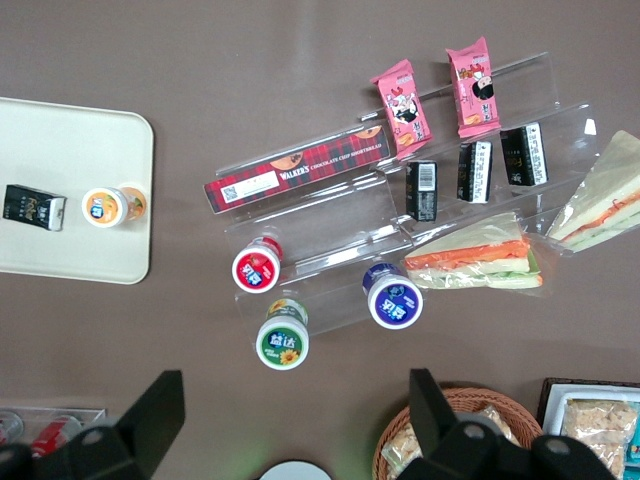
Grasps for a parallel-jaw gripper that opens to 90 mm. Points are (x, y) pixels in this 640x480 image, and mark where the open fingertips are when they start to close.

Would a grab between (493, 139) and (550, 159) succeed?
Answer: Yes

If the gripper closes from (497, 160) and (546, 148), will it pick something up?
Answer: Yes

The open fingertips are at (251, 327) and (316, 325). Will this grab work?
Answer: Yes

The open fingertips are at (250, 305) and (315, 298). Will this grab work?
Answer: No

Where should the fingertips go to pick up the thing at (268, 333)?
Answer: [[250, 328], [317, 339]]

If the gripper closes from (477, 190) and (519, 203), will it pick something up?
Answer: No

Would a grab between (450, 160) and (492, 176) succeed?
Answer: Yes

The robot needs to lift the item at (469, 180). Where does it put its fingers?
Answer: [[465, 206], [479, 139]]

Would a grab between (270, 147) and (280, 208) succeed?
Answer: Yes

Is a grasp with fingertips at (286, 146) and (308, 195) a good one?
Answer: Yes

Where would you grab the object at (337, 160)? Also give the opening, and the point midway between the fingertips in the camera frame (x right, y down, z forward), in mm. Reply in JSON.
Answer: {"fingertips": [[290, 148], [304, 192]], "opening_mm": 62, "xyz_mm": [-36, -94, 519]}

